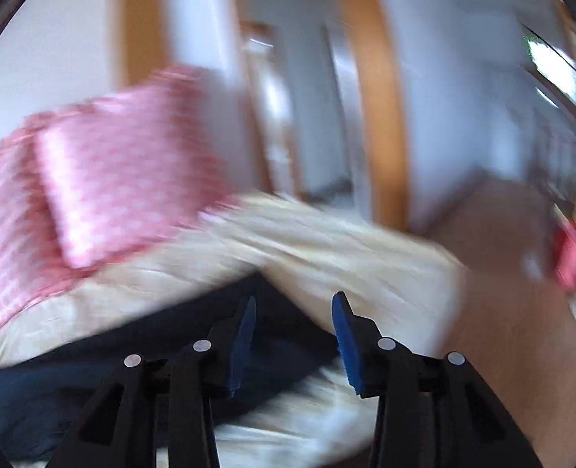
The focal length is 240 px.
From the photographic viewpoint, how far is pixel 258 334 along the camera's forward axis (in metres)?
0.235

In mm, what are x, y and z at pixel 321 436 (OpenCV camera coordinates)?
(23, 150, 131)

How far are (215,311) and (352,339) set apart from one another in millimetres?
230

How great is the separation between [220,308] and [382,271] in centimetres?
20.9

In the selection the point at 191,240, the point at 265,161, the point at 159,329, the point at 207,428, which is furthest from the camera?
the point at 265,161

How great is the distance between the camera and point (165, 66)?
1.731 feet

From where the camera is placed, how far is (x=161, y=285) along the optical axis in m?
0.337

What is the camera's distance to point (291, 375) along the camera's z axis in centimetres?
18.6

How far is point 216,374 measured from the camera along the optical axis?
0.065 metres

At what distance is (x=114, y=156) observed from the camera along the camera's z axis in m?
0.418

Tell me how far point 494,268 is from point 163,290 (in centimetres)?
179.5

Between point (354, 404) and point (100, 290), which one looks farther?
point (100, 290)

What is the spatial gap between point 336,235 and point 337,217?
0.066 m

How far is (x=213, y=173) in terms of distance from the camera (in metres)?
0.607

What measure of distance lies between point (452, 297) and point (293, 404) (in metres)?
0.204

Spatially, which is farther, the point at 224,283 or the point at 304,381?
the point at 224,283

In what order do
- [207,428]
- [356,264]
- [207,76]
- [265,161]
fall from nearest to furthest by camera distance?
[207,428] < [356,264] < [207,76] < [265,161]

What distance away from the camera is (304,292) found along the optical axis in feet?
0.934

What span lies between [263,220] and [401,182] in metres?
1.358

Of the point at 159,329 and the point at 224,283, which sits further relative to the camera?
the point at 224,283

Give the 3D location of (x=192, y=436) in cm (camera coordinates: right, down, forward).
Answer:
(-2.3, 4.8, 3.9)

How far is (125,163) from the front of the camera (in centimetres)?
43.2

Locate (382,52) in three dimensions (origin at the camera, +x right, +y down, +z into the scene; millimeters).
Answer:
(534, -1067, 1030)
